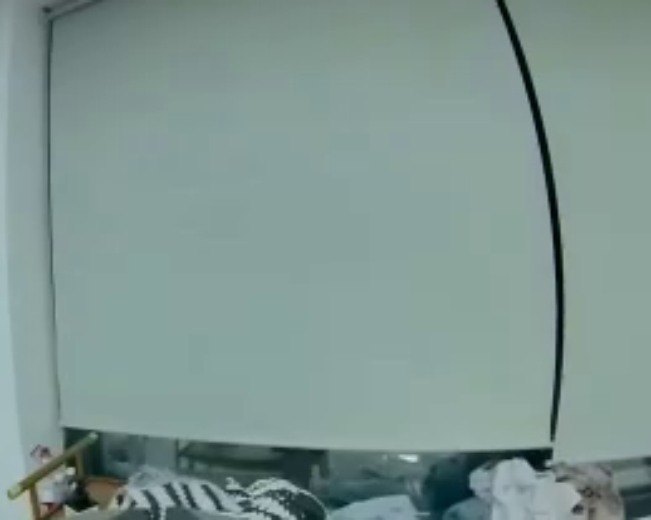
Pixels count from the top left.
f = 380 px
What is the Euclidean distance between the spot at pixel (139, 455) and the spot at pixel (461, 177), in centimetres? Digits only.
182.4
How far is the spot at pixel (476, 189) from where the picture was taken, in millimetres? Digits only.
1248
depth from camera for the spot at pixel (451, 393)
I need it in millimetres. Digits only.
1185
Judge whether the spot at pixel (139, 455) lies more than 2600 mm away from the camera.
No
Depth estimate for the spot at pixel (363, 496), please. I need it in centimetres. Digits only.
130.2
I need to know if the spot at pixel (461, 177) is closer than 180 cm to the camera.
Yes
